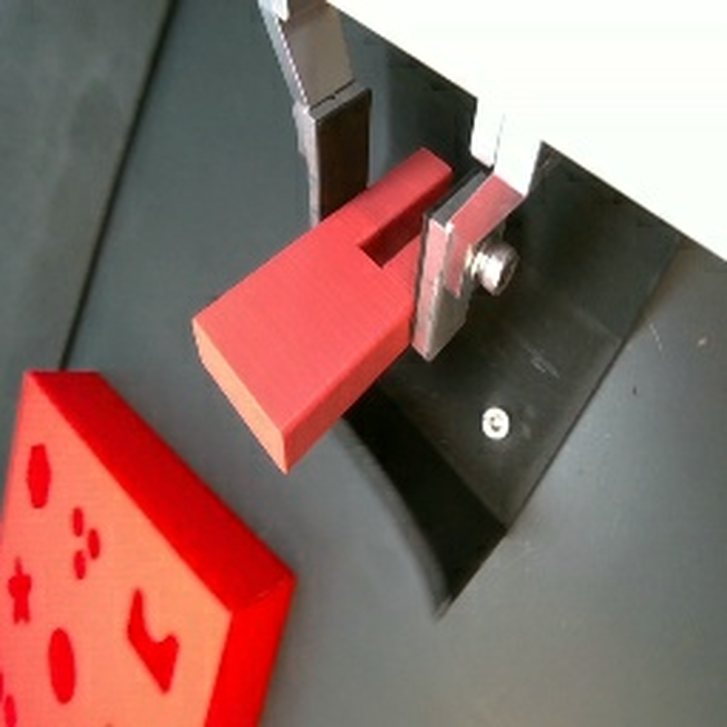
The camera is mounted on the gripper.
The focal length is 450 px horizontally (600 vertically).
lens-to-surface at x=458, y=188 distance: 12 cm
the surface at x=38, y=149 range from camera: 32 cm
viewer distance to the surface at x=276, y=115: 26 cm
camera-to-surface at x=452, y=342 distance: 19 cm
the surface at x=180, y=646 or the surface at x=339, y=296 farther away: the surface at x=180, y=646
